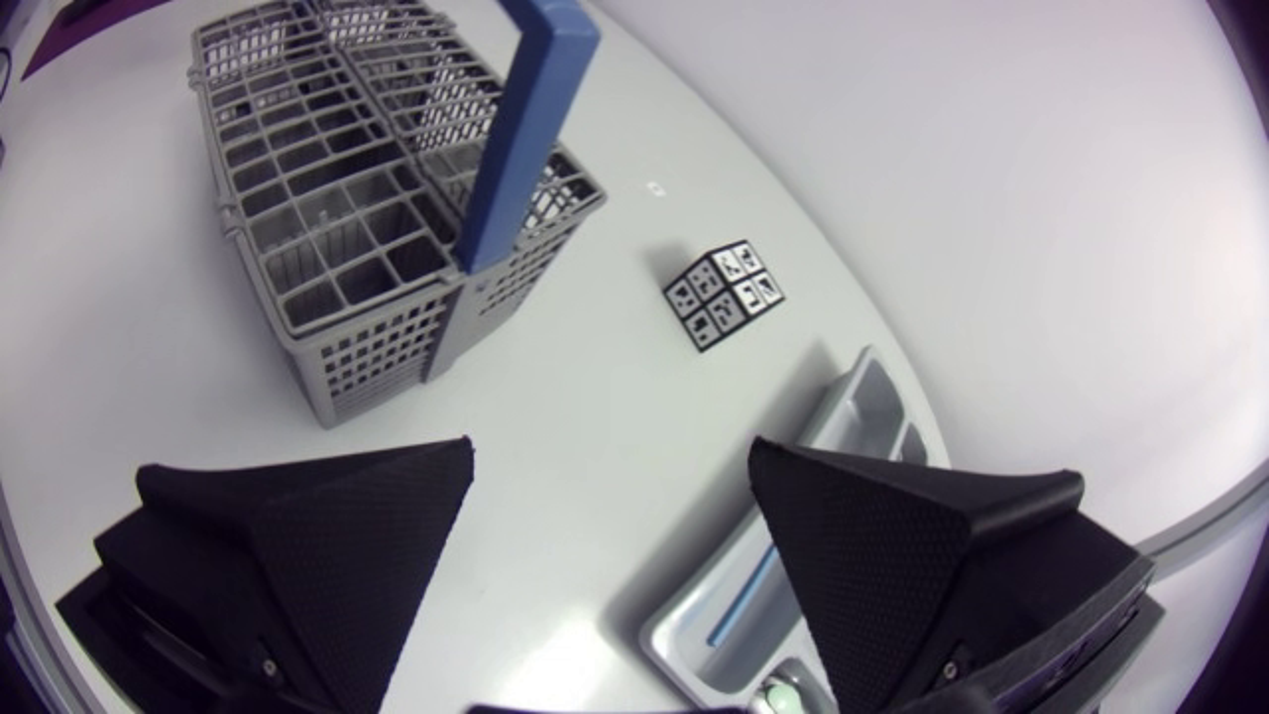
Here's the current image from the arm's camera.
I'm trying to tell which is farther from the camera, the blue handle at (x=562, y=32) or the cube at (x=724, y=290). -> The cube is the more distant one.
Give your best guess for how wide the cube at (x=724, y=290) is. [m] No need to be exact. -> Approximately 0.08 metres.
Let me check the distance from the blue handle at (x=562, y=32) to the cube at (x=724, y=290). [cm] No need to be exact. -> Just about 26 centimetres.
